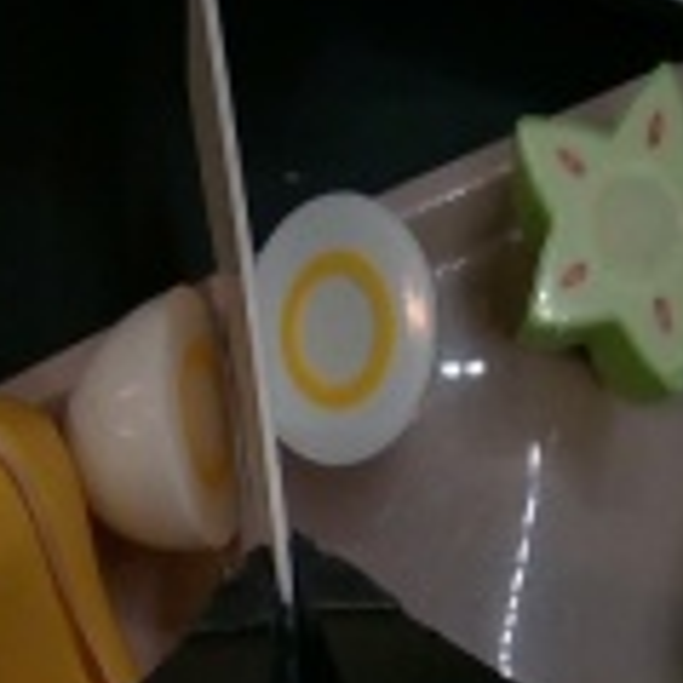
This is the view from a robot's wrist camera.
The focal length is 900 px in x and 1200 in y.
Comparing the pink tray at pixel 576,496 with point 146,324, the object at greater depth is the pink tray at pixel 576,496.
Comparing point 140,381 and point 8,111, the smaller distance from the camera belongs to point 140,381.
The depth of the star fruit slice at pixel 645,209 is 0.20 metres.
